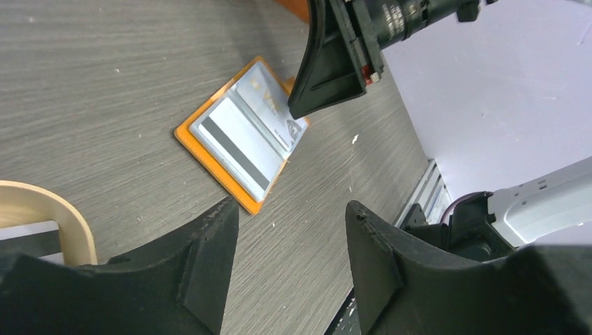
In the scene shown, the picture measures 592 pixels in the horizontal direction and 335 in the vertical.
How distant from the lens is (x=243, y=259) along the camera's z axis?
10.50 inches

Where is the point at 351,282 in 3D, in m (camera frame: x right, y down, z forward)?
(0.069, 0.139, 0.370)

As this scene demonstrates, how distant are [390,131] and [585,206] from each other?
0.312m

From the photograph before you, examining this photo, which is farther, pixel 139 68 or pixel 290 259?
pixel 290 259

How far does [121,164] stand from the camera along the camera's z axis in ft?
0.700

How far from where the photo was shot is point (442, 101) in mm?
666

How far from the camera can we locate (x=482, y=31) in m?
0.580

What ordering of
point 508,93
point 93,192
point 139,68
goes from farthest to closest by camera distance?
point 508,93
point 139,68
point 93,192

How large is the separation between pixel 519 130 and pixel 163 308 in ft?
2.433

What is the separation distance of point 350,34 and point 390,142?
33.9 cm

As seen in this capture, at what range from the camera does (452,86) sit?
643 mm

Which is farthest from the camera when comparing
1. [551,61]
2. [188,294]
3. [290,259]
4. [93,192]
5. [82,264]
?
[551,61]

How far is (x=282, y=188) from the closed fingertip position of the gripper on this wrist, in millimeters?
177

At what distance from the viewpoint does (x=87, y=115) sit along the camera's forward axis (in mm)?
205

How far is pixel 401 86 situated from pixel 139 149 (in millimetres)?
620

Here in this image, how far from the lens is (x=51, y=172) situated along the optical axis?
182 mm

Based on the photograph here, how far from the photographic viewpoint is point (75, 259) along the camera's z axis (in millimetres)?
162

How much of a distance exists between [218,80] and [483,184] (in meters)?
0.657

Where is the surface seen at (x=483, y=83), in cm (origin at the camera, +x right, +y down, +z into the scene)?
(38.5, -17.7, 61.3)

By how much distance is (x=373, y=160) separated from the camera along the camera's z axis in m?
0.503

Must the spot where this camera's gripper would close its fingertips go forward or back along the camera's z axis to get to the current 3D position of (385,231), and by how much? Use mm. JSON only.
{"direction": "back", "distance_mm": 51}

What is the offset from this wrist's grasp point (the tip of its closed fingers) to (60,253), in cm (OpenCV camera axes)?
(-12.7, 2.8, 1.4)

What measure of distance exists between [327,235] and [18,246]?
27.8cm

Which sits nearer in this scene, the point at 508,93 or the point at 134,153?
the point at 134,153

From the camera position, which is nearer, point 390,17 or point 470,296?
point 470,296

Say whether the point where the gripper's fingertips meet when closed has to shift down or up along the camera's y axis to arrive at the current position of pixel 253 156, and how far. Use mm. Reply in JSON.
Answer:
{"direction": "up", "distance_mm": 30}

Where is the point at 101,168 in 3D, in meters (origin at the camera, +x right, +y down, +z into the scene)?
(-0.132, -0.001, 0.203)
